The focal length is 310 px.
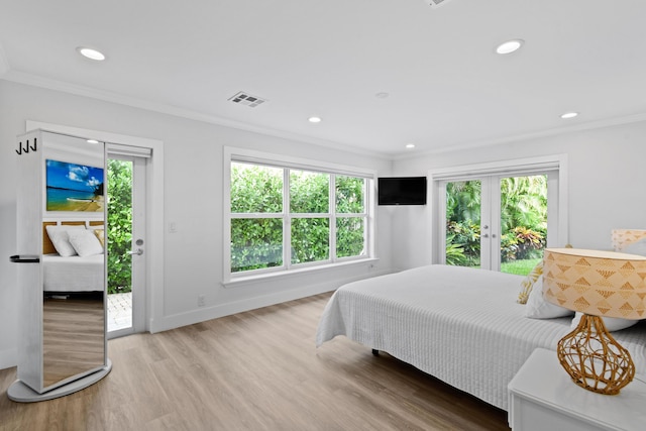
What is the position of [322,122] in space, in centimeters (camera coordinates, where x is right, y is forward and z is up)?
(-1, 384, 116)

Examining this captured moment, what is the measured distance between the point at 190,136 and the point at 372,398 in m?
3.15

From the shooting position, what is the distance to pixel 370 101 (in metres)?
3.12

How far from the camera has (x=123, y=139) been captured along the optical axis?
3.02 m

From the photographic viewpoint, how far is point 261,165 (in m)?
4.20

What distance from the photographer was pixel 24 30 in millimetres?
1948

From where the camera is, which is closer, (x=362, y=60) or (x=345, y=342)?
(x=362, y=60)

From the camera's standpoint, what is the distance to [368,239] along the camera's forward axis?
229 inches

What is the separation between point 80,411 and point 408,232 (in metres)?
5.07

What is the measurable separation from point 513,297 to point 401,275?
3.52 feet

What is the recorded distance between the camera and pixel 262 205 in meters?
4.29

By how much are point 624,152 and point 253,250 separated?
4.67m

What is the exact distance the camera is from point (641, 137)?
347 centimetres

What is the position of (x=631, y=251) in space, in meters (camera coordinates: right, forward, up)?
(1.81, 1.79, -0.21)

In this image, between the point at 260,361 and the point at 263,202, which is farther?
the point at 263,202

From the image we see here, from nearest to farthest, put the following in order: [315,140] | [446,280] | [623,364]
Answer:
[623,364]
[446,280]
[315,140]

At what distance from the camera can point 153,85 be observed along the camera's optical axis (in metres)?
2.75

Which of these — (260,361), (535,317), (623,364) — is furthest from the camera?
(260,361)

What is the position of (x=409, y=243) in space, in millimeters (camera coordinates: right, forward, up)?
(1630, 5789, -534)

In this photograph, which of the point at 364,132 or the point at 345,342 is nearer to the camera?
the point at 345,342

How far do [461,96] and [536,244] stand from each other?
9.11 ft

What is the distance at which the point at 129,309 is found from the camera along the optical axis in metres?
3.25

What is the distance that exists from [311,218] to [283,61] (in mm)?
2869
